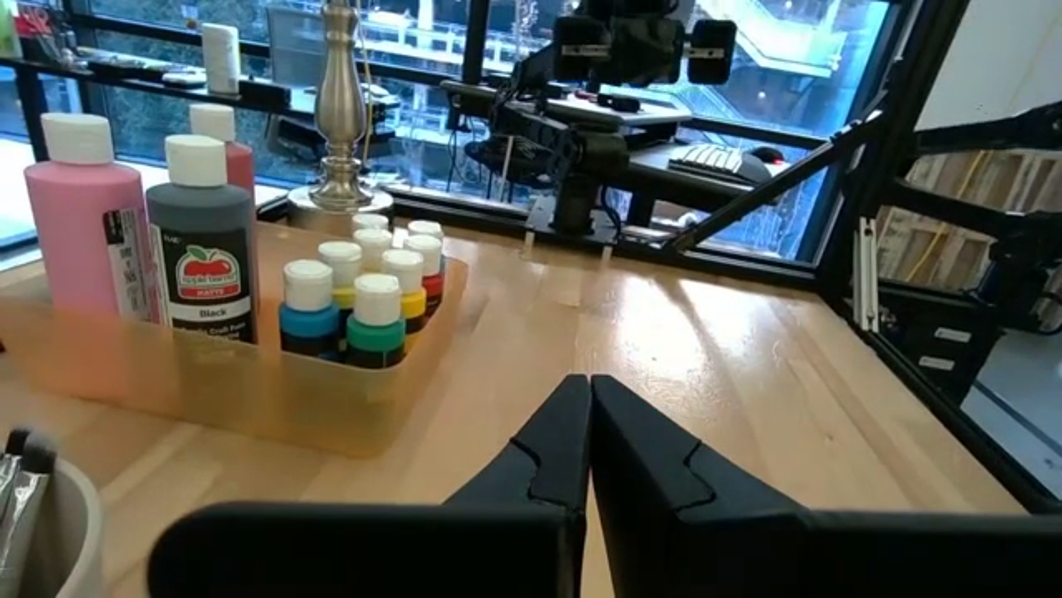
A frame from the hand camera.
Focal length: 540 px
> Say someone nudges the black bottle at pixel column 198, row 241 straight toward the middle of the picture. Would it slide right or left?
right
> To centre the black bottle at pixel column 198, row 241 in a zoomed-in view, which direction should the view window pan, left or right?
left
